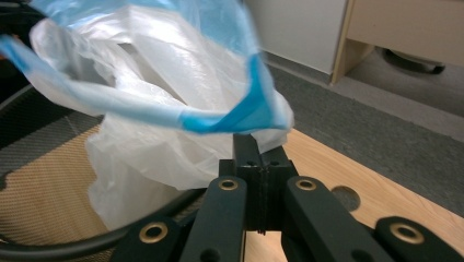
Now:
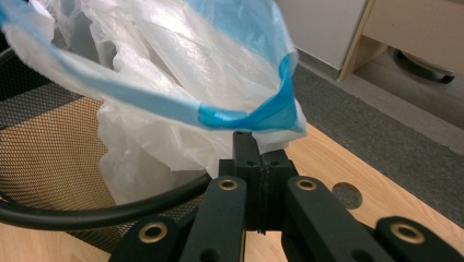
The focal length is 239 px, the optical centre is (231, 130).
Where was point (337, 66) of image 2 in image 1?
[328, 70]
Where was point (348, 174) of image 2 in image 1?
[343, 177]
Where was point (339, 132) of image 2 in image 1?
[339, 135]
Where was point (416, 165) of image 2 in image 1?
[421, 158]
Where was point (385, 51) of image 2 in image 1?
[373, 51]
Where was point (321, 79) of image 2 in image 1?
[314, 85]
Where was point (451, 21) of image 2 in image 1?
[429, 15]
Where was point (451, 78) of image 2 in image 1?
[442, 68]
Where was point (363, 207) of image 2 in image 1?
[362, 208]
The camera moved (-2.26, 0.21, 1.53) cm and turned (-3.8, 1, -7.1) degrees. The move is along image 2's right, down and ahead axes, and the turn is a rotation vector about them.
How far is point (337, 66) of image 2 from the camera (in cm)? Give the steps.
In image 1: (328, 70)
Lens distortion: small
With the camera's turn undone = (328, 70) rotated by (3.8, -1, 7.1) degrees = (333, 66)
Shift in x = 333 - 337 = -4 px, too small to triangulate
Depth by eye ≈ 152.4 cm
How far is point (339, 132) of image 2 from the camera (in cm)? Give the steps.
In image 1: (339, 135)
Lens distortion: small
With the camera's turn undone = (339, 135) rotated by (3.8, -1, 7.1) degrees = (333, 132)
Shift in x = 333 - 339 = -6 px, too small to triangulate
Depth by eye ≈ 126.6 cm
